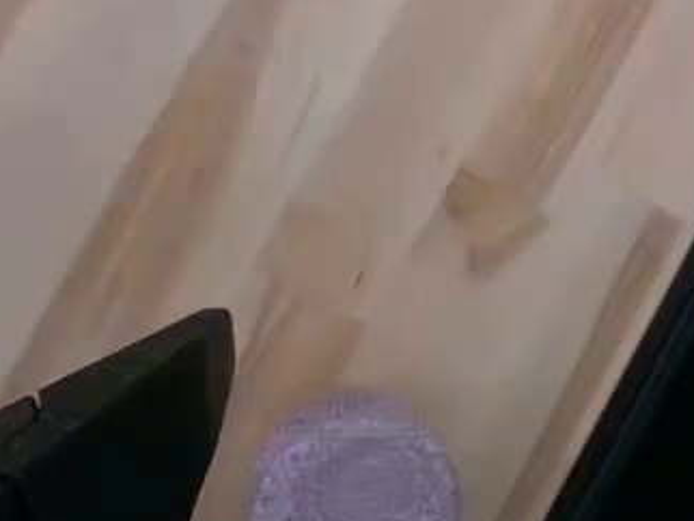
In the wrist camera view, aligning the jaws with the lilac patterned candle takes a move of 2.9 cm left and 9.9 cm down.
The approach depth from the fingertips to the lilac patterned candle is about 7.7 cm.
